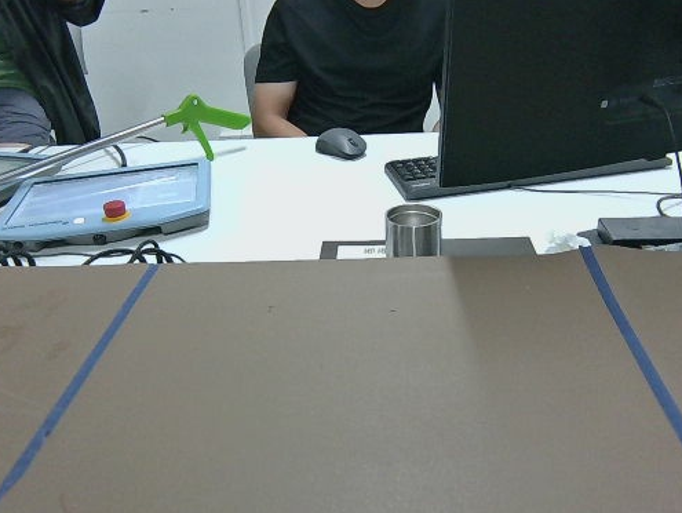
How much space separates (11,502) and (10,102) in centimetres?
130.9

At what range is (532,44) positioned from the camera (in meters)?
0.584

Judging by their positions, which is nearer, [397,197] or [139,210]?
[139,210]

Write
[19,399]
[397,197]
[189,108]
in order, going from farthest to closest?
[189,108] → [397,197] → [19,399]

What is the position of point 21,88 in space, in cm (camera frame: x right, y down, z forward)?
(-74.6, -39.1, 149.4)

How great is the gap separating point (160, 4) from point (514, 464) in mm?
2323

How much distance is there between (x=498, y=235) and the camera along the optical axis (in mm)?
848

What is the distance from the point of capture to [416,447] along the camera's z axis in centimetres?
38.5

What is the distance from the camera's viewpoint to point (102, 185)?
100.0 cm

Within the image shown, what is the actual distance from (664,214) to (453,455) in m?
0.612

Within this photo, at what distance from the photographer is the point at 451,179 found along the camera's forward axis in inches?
25.15

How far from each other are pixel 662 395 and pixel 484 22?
0.344 meters

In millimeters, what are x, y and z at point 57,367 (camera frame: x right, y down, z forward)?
(-209, 82, 477)

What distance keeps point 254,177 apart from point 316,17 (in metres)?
0.516

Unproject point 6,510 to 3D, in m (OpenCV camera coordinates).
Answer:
(-0.186, 0.142, 0.363)

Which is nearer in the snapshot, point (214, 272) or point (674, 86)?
point (214, 272)

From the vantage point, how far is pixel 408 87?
144.2 cm

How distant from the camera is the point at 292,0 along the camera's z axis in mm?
1410

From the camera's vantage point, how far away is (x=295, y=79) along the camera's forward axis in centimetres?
143.7

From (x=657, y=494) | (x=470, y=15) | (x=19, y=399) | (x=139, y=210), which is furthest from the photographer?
(x=139, y=210)

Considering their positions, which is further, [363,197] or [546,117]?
[363,197]

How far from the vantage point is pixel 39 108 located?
4.943 ft

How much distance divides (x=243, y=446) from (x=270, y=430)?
0.020 meters
